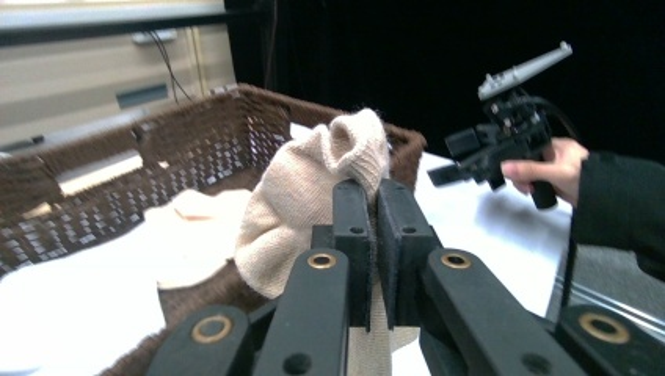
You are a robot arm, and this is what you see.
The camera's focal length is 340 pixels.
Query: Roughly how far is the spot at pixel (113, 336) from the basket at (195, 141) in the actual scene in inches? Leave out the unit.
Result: 9.2
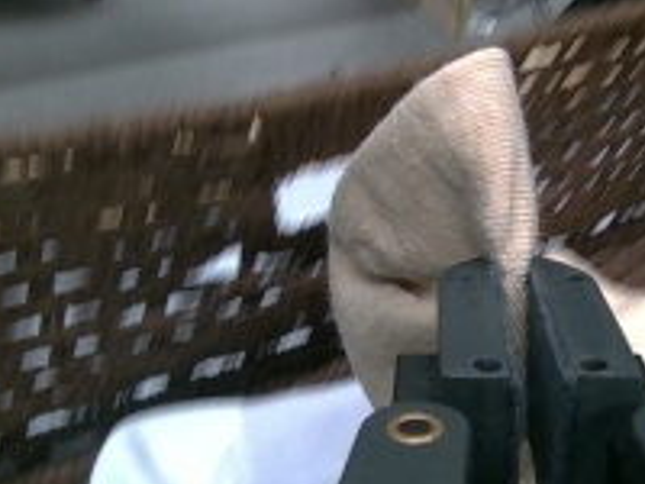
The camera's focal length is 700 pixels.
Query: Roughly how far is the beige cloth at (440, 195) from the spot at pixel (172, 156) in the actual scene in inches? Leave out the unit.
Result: 3.8
